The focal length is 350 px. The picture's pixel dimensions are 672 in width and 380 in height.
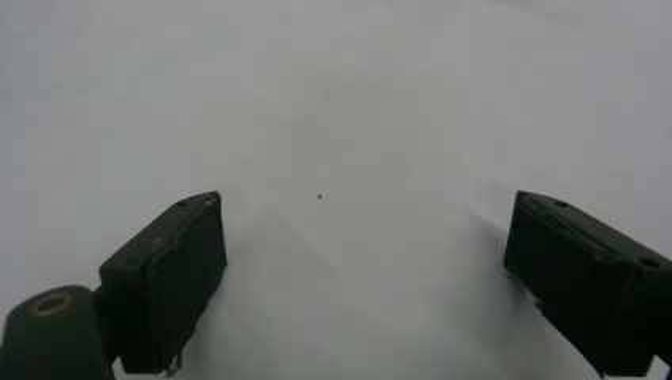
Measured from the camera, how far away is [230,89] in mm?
131

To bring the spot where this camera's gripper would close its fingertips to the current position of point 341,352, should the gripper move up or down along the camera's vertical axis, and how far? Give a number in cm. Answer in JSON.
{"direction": "down", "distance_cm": 3.6}

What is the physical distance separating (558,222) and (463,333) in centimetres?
3.9

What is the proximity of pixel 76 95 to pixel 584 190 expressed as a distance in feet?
0.603

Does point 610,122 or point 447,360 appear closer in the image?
point 447,360

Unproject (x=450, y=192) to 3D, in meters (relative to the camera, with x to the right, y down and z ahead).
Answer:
(0.037, 0.001, 0.110)

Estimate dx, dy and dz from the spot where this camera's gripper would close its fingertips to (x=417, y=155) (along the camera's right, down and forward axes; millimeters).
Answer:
(19, -18, 4)

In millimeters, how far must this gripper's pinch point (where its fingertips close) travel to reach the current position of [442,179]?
28

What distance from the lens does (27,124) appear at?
0.124m

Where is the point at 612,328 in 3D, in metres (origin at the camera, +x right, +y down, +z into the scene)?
(0.049, 0.025, 0.060)

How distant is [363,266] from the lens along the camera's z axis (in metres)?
0.100

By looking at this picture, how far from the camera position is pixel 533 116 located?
12.4 cm

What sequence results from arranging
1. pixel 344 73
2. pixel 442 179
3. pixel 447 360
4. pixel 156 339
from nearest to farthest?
pixel 156 339, pixel 447 360, pixel 442 179, pixel 344 73

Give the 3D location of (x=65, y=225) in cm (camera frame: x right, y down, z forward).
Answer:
(-8.4, 1.1, 10.6)

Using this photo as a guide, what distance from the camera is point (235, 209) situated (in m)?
0.108

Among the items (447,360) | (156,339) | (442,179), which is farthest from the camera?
(442,179)

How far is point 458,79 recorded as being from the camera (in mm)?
133

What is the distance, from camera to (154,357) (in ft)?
0.201

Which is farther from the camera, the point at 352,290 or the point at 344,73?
the point at 344,73

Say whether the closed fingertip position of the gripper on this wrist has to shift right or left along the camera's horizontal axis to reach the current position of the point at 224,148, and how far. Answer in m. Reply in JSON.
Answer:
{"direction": "left", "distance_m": 0.047}

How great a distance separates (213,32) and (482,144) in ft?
0.388

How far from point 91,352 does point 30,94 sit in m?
0.130

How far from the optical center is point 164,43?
0.143 meters

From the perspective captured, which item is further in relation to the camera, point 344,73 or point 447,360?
point 344,73

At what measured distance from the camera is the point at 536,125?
0.122 meters

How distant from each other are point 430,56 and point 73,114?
0.138 meters

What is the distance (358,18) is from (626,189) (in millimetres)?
119
